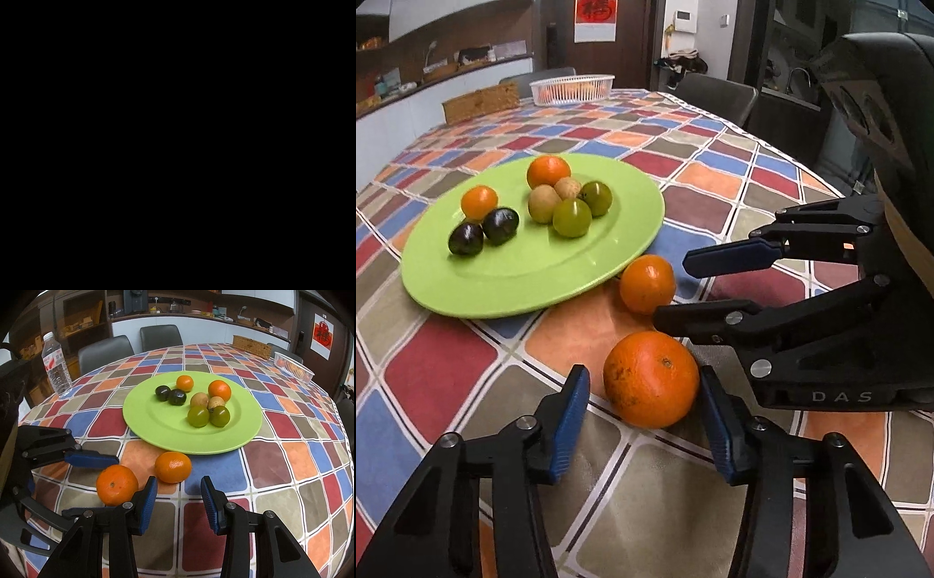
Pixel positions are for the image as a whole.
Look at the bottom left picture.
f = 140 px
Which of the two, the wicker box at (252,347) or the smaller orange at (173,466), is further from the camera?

The wicker box, I'd say.

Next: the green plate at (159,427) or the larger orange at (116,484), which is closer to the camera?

The closer one is the larger orange.

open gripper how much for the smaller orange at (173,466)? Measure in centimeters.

I'd estimate 3.5 centimeters.

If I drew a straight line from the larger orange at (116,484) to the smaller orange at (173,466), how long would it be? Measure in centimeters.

Straight line: 5.1 centimeters.

